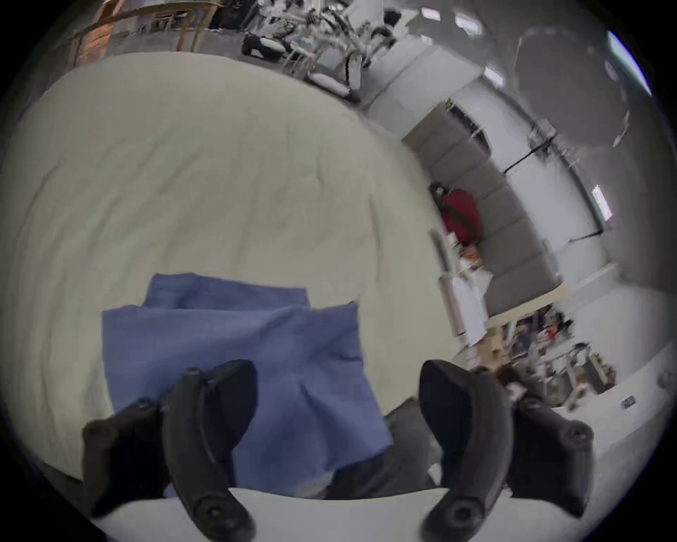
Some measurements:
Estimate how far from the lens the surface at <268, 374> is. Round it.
Around 6 inches
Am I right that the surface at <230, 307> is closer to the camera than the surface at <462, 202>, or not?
Yes
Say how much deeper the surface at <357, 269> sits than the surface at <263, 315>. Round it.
Around 5 inches
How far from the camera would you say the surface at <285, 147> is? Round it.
Around 12 inches
